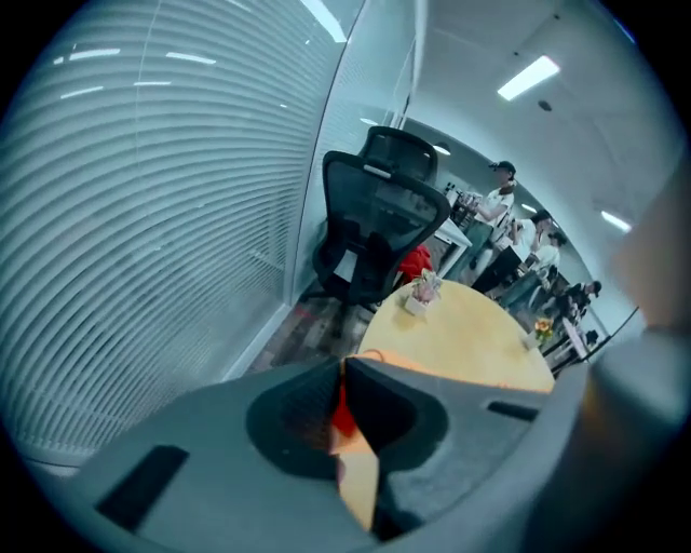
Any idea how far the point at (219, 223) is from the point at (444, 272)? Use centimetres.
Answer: 178.1 centimetres
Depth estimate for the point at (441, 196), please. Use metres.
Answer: 0.429 metres
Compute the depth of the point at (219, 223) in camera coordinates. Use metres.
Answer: 0.312 metres
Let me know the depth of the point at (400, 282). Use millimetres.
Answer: 901 millimetres
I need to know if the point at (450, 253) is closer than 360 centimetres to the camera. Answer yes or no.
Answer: Yes
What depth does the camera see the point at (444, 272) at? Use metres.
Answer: 1.501 metres
